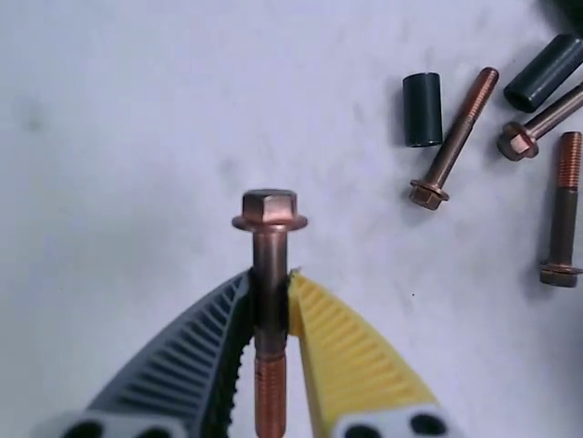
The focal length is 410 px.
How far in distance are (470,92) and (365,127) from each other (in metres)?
0.053

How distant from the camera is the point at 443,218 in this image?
0.213m

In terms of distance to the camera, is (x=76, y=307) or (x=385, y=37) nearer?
(x=385, y=37)

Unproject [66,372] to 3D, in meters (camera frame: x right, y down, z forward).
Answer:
(-0.136, 0.092, 0.246)

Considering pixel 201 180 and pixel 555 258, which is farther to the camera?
pixel 201 180

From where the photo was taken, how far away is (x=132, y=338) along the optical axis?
24.0 centimetres

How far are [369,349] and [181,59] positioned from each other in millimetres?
192

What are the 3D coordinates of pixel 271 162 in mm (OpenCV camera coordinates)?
(-12, -30, 223)

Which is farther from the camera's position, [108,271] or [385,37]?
[108,271]

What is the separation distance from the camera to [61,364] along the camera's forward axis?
0.809 ft

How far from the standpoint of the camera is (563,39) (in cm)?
18.8

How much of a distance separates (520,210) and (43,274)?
0.879 feet

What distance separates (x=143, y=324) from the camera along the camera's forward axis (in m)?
0.238

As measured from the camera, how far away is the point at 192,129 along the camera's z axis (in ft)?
0.745

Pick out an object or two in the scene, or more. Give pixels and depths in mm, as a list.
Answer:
- copper bolt (269, 229): 105 mm

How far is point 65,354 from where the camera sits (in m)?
0.246

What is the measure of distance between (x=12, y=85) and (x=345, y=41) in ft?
0.636

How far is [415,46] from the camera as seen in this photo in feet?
0.685
